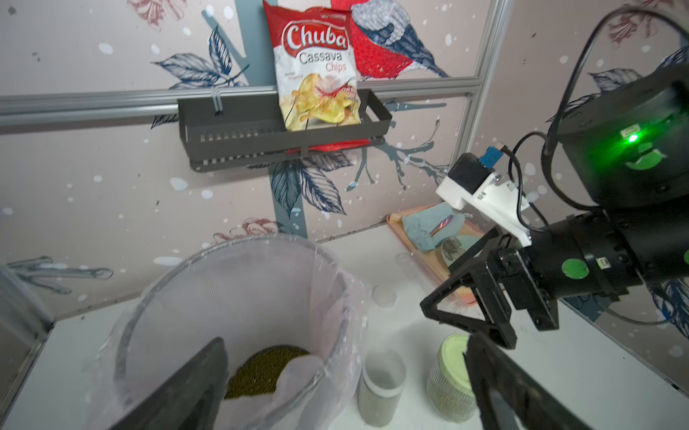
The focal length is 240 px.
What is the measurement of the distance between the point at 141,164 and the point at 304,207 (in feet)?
1.28

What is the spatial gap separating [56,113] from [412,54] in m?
0.74

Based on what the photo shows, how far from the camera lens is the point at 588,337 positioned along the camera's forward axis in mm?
534

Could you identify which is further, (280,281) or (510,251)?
(280,281)

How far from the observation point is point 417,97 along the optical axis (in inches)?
28.04

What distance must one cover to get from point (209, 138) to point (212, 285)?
0.27 m

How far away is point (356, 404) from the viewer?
1.404ft

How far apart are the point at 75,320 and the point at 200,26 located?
2.141 ft

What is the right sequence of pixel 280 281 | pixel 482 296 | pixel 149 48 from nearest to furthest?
pixel 482 296, pixel 280 281, pixel 149 48

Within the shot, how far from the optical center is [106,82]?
427mm

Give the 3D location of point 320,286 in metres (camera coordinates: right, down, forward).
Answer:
(-0.030, 0.098, 0.332)

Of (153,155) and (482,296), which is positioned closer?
(482,296)

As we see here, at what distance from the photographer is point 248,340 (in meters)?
0.45

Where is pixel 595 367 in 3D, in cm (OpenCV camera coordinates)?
(50.6, 29.6, 48.5)

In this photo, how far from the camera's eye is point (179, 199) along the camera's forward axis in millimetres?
572

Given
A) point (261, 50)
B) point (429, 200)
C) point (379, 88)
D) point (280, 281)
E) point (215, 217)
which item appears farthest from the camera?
point (429, 200)

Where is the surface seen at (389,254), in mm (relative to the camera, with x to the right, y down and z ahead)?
(140, 126, 730)

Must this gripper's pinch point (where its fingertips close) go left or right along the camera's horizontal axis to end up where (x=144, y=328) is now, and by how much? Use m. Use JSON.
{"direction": "left", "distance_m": 0.214}

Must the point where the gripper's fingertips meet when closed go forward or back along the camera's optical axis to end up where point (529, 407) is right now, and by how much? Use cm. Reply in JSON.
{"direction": "back", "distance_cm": 3.1}

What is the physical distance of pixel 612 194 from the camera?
0.16 meters

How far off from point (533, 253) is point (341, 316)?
18.7 centimetres

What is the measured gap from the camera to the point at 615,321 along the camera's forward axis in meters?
0.58

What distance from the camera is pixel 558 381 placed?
1.526ft

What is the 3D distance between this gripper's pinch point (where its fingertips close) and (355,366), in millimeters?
188

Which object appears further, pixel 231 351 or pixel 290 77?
pixel 290 77

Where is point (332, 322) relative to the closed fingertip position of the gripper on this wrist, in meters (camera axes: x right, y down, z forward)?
(-0.012, 0.066, 0.172)

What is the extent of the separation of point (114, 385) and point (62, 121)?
471 millimetres
